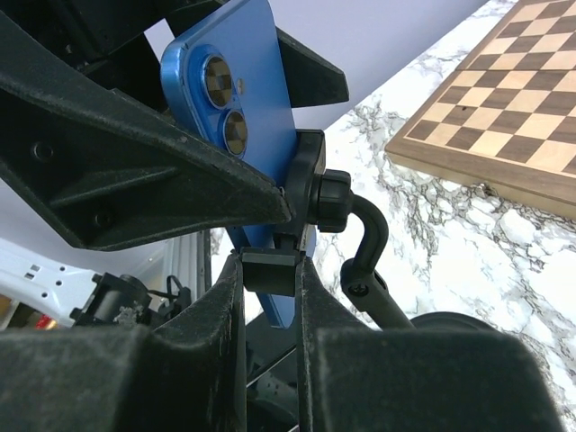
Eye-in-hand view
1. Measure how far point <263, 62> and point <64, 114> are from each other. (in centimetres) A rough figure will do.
7cm
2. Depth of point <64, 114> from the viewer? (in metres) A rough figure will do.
0.09m
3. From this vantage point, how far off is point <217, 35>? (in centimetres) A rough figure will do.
10cm
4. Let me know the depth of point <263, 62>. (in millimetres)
136mm
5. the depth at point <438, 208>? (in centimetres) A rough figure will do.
38cm
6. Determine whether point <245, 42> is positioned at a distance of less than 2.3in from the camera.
no
